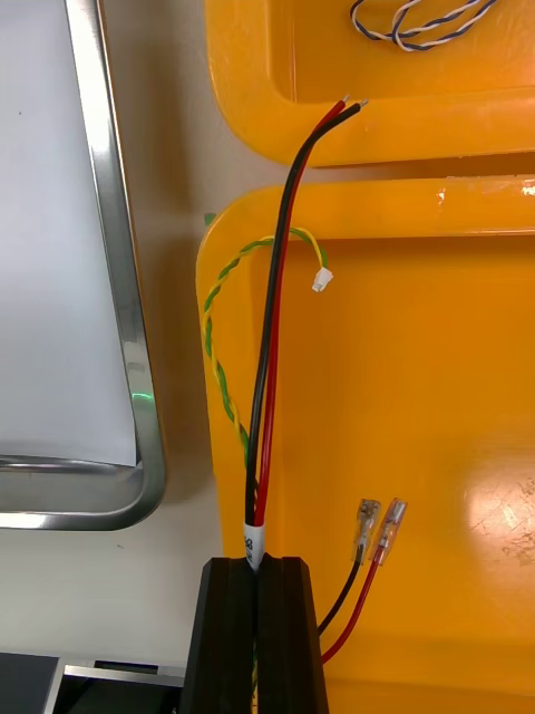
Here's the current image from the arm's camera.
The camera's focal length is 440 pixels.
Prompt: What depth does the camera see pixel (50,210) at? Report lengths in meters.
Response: around 0.191 meters

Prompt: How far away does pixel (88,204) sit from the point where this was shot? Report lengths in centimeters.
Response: around 18.8 centimeters

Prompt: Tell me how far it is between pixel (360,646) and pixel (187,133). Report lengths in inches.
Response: around 11.4 inches

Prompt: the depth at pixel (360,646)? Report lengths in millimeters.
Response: around 260 millimeters

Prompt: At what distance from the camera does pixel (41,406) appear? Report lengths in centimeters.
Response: around 22.5 centimeters

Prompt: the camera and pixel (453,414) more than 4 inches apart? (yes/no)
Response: yes

